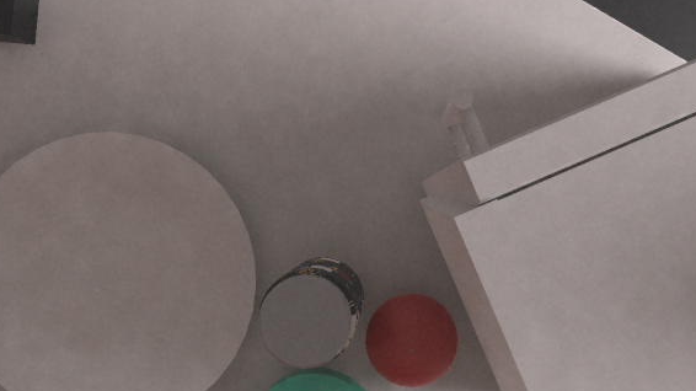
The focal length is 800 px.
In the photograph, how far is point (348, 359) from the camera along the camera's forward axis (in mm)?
716

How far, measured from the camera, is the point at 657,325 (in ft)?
0.726

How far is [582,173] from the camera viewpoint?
22.3 cm

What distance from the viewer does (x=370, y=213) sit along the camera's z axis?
0.715 m

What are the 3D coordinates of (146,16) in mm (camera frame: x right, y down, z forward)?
(-177, -159, 728)

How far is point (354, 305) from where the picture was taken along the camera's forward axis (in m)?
0.595

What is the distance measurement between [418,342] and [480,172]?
1.424 feet

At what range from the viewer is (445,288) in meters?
0.710

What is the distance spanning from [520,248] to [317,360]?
0.374 meters

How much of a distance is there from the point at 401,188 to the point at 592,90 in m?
0.192

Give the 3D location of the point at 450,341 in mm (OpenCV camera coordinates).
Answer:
(84, 120, 652)

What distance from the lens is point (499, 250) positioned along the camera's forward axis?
0.224 m

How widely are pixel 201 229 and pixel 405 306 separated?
0.642 ft

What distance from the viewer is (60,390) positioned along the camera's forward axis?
28.41 inches

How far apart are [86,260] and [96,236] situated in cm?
2.2

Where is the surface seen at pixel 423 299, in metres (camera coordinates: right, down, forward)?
(0.063, 0.087, 0.664)

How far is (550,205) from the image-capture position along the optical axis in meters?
0.223
